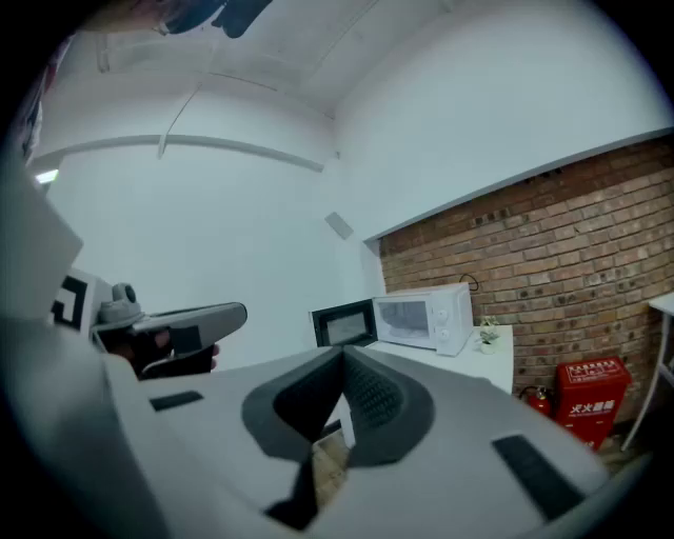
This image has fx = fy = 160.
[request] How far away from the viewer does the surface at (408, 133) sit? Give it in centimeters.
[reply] 76.4 centimeters.
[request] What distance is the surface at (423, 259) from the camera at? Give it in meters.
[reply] 0.959 meters.
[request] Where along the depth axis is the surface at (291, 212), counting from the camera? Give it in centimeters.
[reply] 107.0 centimeters.
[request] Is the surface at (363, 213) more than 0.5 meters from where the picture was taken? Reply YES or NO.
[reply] YES.
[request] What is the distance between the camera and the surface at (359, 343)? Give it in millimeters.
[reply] 750 millimeters.
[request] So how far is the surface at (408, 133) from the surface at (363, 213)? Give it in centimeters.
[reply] 61.8 centimeters.
